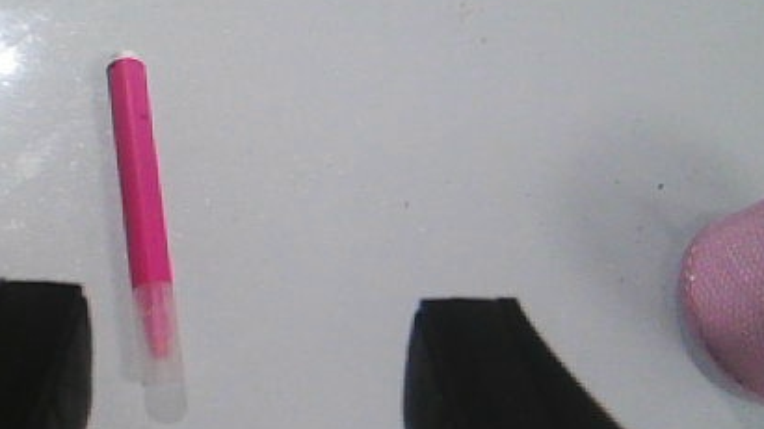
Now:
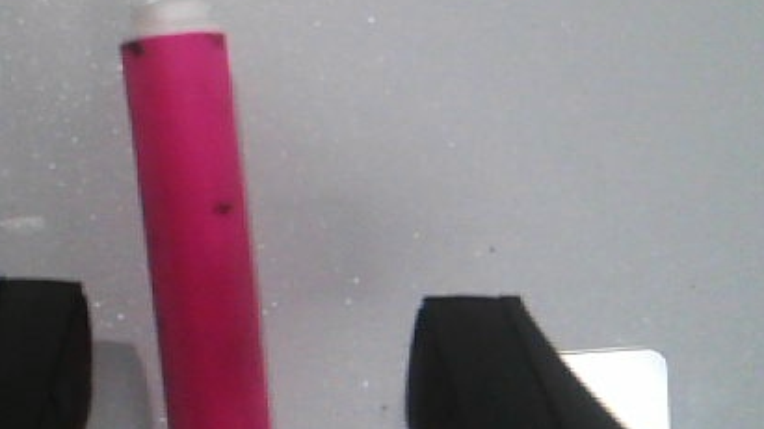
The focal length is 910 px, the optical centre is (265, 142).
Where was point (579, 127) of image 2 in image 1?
[280, 106]
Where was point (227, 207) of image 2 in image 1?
[143, 116]
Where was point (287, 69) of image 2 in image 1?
[165, 85]
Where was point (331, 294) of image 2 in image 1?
[185, 167]
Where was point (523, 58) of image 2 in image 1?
[256, 82]
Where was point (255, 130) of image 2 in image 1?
[153, 106]
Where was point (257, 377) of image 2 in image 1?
[156, 181]
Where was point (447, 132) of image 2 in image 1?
[229, 108]
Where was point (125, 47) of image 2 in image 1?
[108, 68]
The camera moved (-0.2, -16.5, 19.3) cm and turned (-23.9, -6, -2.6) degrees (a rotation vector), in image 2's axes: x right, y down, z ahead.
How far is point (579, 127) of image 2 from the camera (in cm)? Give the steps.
Same point in image 1: (280, 106)
Lens distortion: small
Corrected for the turn = (280, 106) rotated by (23.9, 6, 2.6) degrees = (396, -304)
Shift in y = -304 - 127 = -431 px
Pixels from centre = -304 - 142 = -446 px
Depth = (focal length · move down - pixels from centre · move ahead) / shift = (910 · (-16.5) - (-446) · 19.3) / (-431) = (-15015 - (-8607.8)) / (-431) = -6407.2 / (-431) = 14.9 cm
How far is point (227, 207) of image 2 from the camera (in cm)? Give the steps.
Same point in image 1: (143, 116)
Lens distortion: small
Corrected for the turn = (143, 116) rotated by (23.9, 6, 2.6) degrees = (243, -295)
Shift in y = -295 - 207 = -502 px
Pixels from centre = -295 - 142 = -437 px
Depth = (focal length · move down - pixels from centre · move ahead) / shift = (910 · (-16.5) - (-437) · 19.3) / (-502) = (-15015 - (-8434.1)) / (-502) = -6580.9 / (-502) = 13.1 cm
